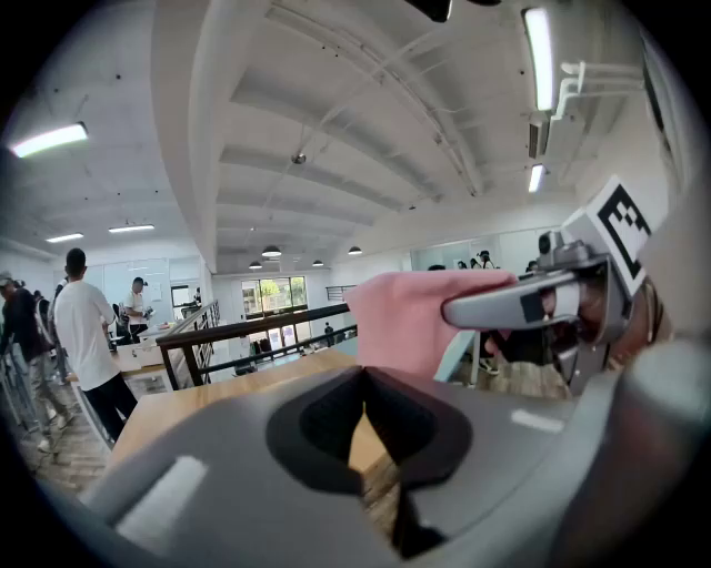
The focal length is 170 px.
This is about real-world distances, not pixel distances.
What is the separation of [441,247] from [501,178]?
3.25 meters

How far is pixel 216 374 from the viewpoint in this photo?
182.1 cm

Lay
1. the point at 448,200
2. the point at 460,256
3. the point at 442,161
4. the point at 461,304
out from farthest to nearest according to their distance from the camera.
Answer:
the point at 460,256 > the point at 448,200 > the point at 442,161 > the point at 461,304

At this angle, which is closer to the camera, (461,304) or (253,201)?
(461,304)

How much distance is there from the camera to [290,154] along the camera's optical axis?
2.80 metres

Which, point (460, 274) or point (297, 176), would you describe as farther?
point (297, 176)

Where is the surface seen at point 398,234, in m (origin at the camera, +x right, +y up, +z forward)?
(1.503, 1.953, 6.431)

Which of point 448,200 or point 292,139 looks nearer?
point 292,139

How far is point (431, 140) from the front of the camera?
8.426 feet

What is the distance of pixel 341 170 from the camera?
3668 mm

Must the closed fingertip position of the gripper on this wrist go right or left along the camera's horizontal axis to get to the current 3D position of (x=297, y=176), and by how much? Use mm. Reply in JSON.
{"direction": "left", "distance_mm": 1471}

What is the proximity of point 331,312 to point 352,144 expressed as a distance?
9.685 feet

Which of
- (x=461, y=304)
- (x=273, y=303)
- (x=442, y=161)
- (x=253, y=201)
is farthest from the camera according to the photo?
(x=273, y=303)

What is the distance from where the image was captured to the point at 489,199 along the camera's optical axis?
4.18m

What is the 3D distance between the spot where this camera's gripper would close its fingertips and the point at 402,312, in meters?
0.05

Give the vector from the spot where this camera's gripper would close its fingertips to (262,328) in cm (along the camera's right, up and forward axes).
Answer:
(-66.0, -25.1, 89.8)

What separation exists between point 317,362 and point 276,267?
7386 millimetres

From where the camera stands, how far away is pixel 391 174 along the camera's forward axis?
396.1cm

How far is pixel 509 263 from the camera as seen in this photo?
4.44 metres

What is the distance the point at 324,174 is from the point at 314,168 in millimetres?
386

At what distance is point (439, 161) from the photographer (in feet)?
10.73

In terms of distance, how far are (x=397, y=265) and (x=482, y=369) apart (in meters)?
5.32

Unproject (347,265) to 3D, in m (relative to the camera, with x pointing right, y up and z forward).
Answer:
(-0.616, 0.835, 7.733)

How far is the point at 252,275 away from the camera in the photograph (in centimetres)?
665.1

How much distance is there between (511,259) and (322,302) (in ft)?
24.56

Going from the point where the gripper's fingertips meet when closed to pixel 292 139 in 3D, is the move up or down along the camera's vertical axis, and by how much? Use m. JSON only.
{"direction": "up", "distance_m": 2.707}

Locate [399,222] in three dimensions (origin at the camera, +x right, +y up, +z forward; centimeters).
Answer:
(153.2, 241.7, 629.5)
